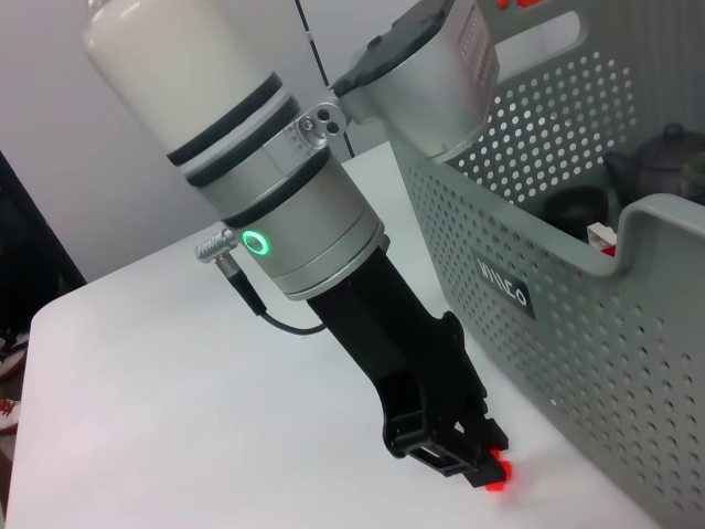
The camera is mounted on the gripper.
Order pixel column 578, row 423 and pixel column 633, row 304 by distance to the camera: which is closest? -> pixel column 633, row 304
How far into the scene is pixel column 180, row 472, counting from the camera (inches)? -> 18.1
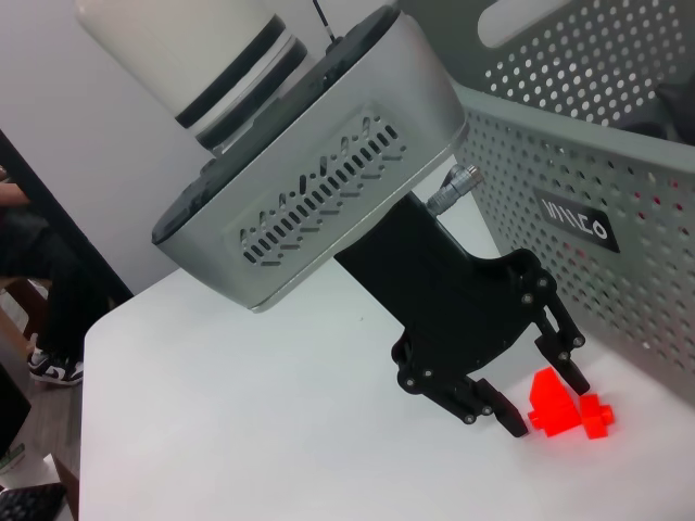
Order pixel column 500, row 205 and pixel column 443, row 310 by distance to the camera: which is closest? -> pixel column 443, row 310
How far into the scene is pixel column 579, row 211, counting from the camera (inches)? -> 11.5
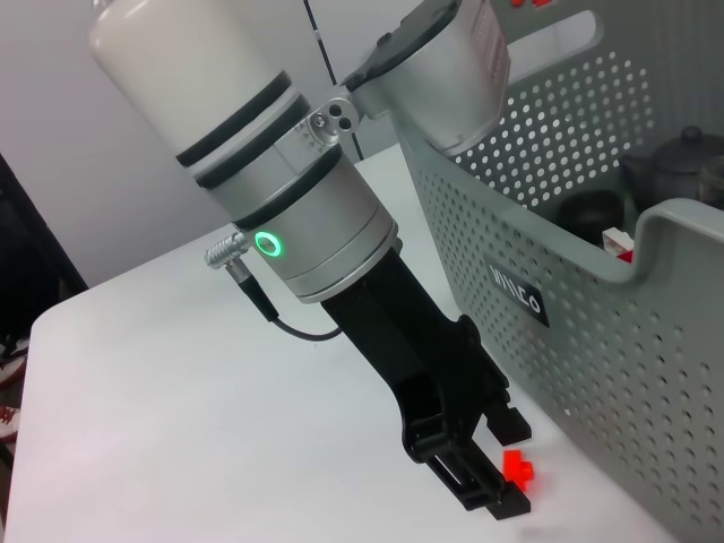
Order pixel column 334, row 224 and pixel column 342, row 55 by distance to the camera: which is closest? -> pixel column 334, row 224
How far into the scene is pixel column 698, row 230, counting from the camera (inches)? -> 7.3
